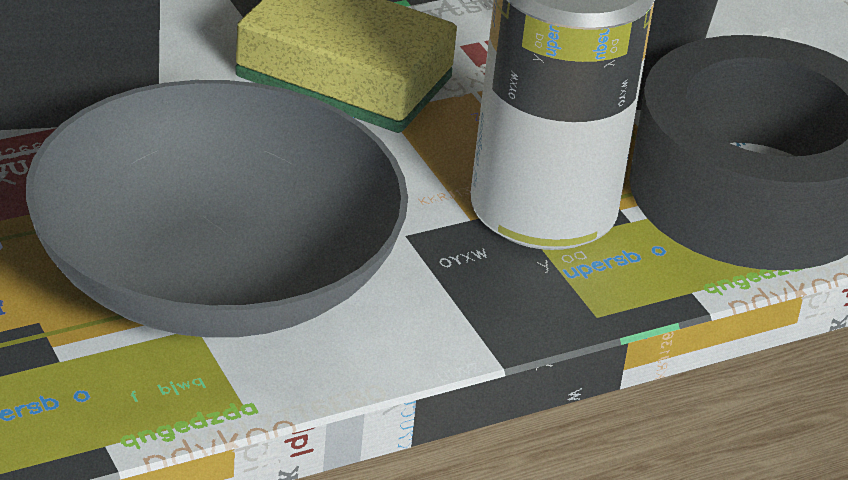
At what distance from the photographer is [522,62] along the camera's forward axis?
951 millimetres

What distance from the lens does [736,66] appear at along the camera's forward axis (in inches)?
41.55

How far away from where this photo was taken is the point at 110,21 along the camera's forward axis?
1019 mm

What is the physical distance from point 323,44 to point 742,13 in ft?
0.775

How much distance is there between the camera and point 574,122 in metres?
0.961

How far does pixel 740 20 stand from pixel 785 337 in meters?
0.219

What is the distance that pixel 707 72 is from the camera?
104.8 centimetres

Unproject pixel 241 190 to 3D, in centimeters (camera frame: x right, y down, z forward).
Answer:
(-8.0, -2.2, 101.1)

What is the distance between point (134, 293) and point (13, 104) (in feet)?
0.585

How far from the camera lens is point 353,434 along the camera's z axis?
92.3 cm

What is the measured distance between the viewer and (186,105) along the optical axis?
101.2 cm

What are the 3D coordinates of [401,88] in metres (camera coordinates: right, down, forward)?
(-0.010, -0.069, 1.051)

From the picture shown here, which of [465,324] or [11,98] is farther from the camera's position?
[11,98]

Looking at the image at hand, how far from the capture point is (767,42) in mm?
1065

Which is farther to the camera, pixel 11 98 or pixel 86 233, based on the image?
pixel 11 98

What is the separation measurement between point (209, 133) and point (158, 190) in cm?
3.5

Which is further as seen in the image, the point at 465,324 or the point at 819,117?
the point at 819,117

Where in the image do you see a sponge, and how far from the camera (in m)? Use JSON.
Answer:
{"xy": [349, 55], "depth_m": 1.059}
